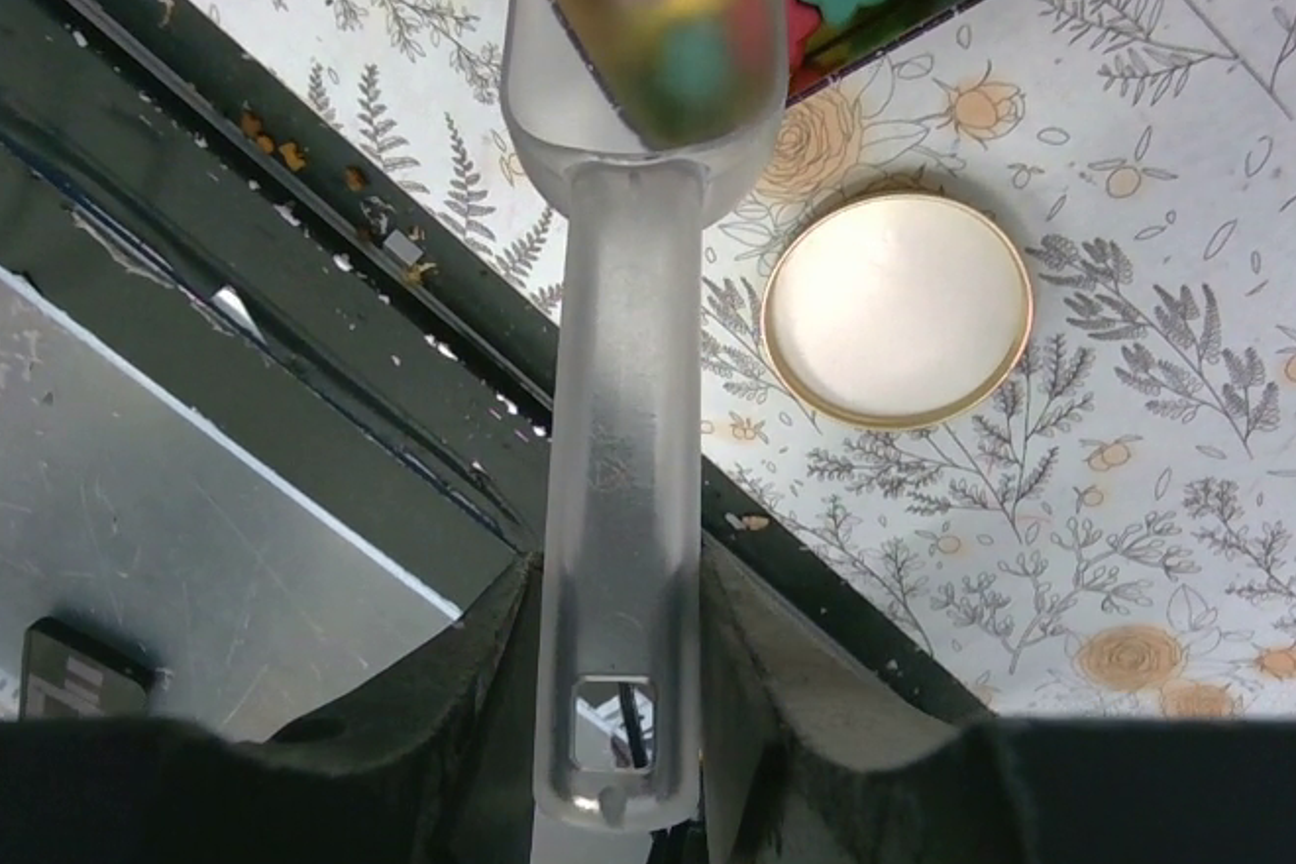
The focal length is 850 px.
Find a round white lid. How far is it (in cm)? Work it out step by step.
Location: (896, 313)
Opposite edges: (764, 310), (1029, 310)
Apparent size = 1029 - 764 = 265 px
Real size ≈ 8.5 cm
Depth = focal length · real size / apparent size = 850 · 8.5 / 265 = 27.3 cm
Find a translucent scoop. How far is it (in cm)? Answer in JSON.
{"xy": [643, 163], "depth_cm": 16.0}
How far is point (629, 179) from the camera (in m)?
0.158
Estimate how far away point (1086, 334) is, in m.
0.278
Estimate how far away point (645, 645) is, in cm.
12.3
